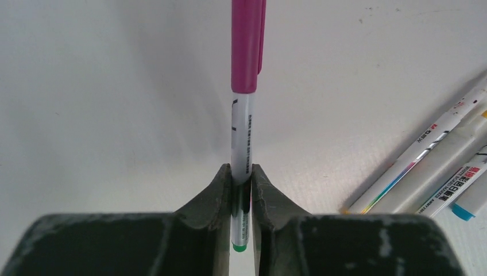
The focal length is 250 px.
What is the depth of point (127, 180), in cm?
19.8
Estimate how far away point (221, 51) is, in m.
0.164
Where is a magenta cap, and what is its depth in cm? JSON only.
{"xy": [244, 16], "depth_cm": 8.6}
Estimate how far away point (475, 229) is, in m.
0.181
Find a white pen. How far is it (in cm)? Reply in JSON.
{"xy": [471, 171], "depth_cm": 16.2}
